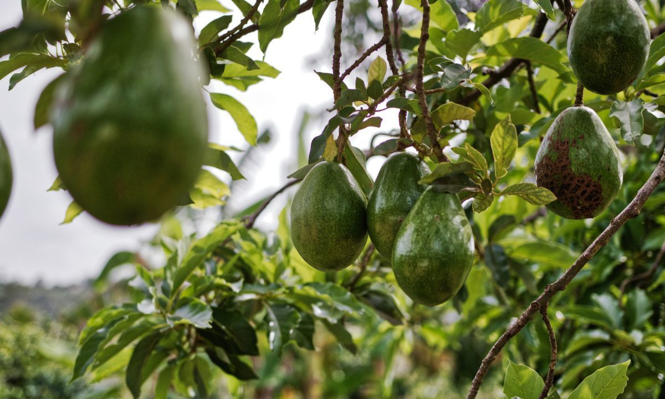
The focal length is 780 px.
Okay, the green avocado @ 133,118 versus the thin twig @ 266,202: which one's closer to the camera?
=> The green avocado.
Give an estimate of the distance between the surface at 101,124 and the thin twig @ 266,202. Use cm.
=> 45.6 centimetres.
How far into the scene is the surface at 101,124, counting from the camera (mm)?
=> 480 millimetres.
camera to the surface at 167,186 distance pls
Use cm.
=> 48.7 centimetres.
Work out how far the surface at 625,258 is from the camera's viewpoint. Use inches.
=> 45.8 inches.
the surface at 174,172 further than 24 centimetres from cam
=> Yes.
